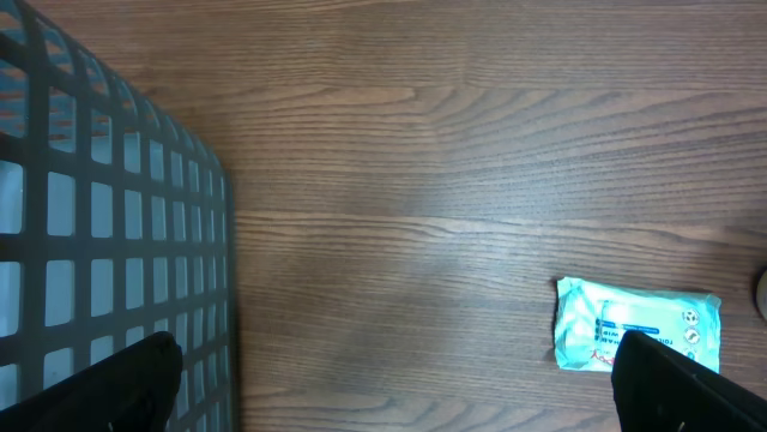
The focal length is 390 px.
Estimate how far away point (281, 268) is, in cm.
36.7
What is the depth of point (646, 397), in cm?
7.4
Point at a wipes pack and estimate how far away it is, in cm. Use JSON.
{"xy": [603, 310], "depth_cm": 31.4}
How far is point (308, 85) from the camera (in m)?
0.379
